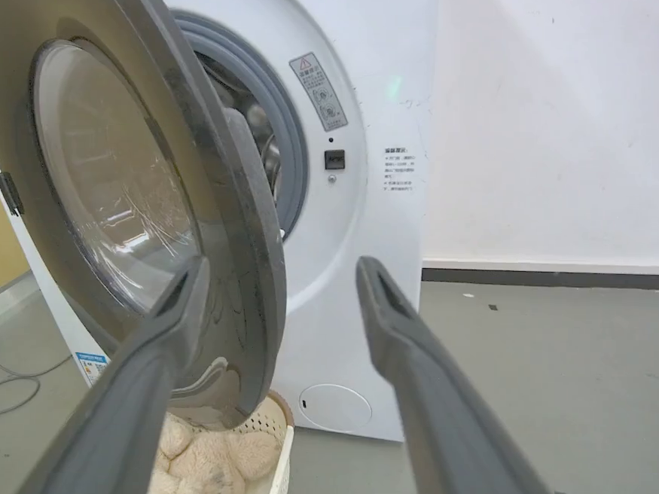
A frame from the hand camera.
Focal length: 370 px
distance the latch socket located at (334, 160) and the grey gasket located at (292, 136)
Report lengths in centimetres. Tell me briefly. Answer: Looks like 5.3 cm.
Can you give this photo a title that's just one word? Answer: Laundry
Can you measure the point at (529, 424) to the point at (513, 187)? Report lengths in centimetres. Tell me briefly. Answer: approx 50.3 cm
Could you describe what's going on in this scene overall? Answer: A white front-loading washing machine stands on a grey floor with its round door swung open toward the camera. Beneath the door is a light-coloured basket holding something fluffy and cream. Two grey gripper fingers reach in from the bottom of the view, and a plain white wall is on the right.
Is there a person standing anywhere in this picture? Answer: No, nobody can be seen in the picture.
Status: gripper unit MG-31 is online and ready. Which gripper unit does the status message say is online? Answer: MG-31
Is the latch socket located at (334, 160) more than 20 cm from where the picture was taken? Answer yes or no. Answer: yes
